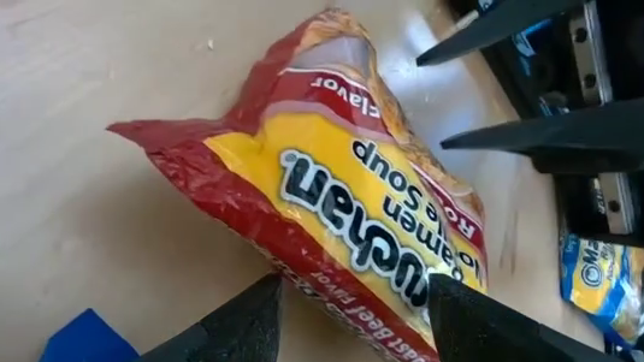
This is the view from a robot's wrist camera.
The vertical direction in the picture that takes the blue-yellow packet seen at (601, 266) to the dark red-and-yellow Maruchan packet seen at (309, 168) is up.
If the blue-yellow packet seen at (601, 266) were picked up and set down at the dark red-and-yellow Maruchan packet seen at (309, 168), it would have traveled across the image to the left.
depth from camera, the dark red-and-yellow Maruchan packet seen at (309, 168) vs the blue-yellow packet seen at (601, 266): closer
